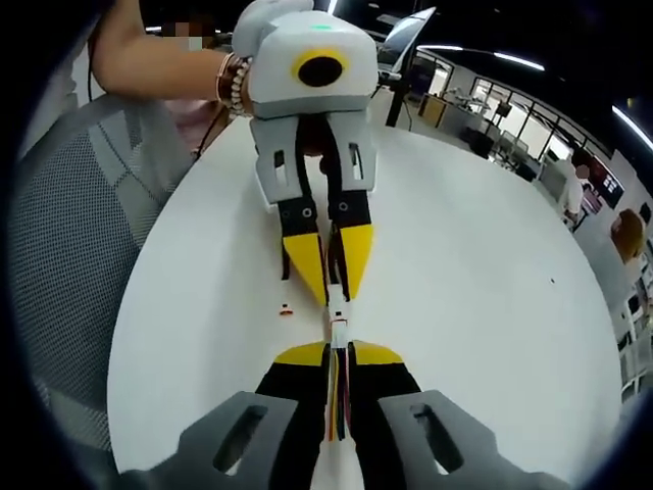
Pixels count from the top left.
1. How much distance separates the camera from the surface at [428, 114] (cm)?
379.9 centimetres.
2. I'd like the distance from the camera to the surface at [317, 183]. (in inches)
10.3 inches.
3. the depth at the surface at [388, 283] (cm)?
18.2 centimetres.
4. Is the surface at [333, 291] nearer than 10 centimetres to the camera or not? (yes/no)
No.
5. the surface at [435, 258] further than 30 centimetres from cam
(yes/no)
No.
